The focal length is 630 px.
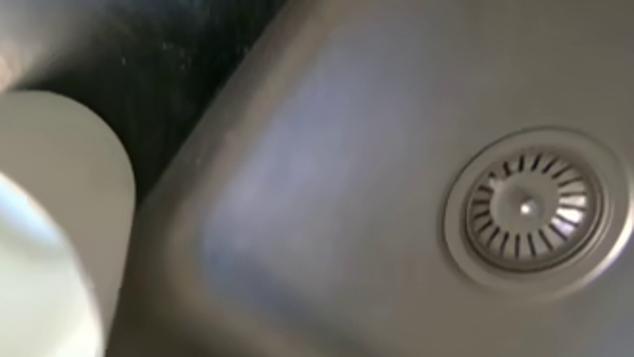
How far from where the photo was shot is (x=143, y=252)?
19.3 cm

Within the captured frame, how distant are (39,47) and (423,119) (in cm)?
11.2

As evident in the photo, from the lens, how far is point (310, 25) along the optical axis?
178 mm

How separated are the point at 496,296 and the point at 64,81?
0.150m

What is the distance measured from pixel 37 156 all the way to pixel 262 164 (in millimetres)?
80

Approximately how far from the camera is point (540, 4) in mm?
184

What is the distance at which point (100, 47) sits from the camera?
0.172 meters

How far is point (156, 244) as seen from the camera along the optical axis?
19.2 cm

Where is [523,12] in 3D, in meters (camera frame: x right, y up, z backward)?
(0.054, 0.045, -0.184)

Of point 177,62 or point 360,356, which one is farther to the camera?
point 360,356

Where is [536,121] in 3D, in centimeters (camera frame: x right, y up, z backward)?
(6.2, 1.6, -19.4)

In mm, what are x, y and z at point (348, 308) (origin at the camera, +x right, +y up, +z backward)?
(10, -42, -207)

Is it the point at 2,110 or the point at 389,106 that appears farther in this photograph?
the point at 389,106

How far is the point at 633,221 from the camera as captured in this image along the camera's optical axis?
20.8cm

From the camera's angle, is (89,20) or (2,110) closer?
(2,110)

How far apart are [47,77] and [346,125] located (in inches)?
3.46

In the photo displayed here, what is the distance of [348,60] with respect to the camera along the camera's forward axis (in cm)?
18.2

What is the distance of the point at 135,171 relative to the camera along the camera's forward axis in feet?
0.604

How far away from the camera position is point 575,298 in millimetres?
215

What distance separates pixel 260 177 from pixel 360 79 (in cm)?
4.0

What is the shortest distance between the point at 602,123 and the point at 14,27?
169mm

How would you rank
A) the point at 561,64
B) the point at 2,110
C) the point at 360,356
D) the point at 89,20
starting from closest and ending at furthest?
the point at 2,110 → the point at 89,20 → the point at 561,64 → the point at 360,356

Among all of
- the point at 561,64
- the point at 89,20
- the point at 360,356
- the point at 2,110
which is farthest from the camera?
the point at 360,356
